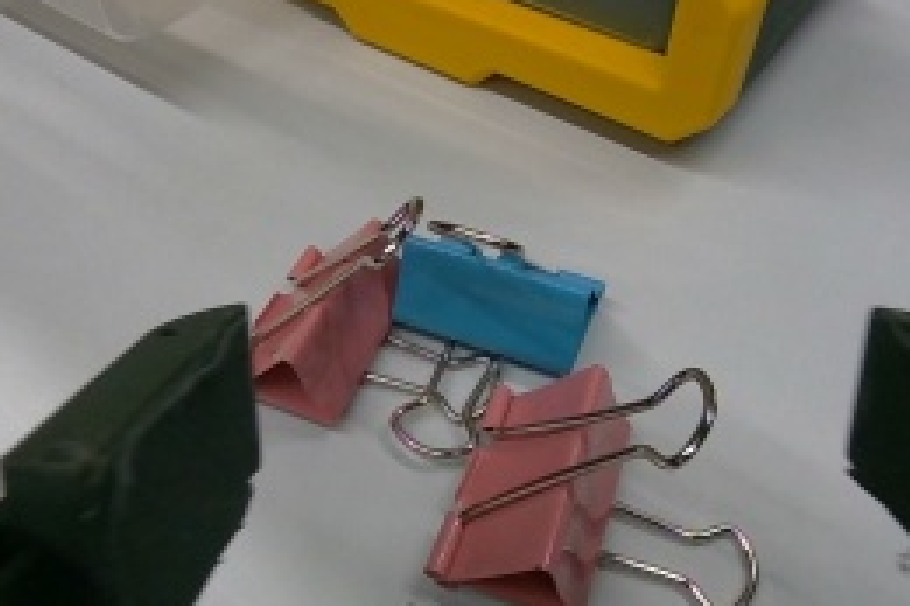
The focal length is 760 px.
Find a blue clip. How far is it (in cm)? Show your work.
Location: (498, 303)
Edges: (401, 265), (591, 329)
Size in pixels = sqrt((591 - 401)**2 + (329 - 265)**2) = 200 px
True size ~ 4.2 cm
Depth = focal length * true size / size in pixels = 760 * 4.2 / 200 = 16.0 cm
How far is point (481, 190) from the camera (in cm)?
20.7
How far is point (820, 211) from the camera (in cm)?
20.4
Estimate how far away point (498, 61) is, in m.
0.226
